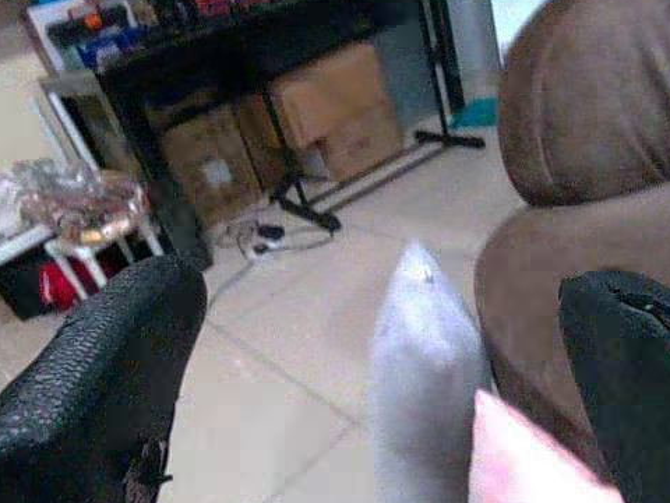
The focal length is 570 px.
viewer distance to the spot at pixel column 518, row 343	62 centimeters
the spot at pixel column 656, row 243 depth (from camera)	62 centimeters
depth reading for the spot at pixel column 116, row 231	167 centimeters
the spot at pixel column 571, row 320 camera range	10 centimeters
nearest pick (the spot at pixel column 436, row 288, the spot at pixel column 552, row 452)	The spot at pixel column 552, row 452
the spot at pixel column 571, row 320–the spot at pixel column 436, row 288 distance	64 centimeters
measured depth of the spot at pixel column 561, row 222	75 centimeters
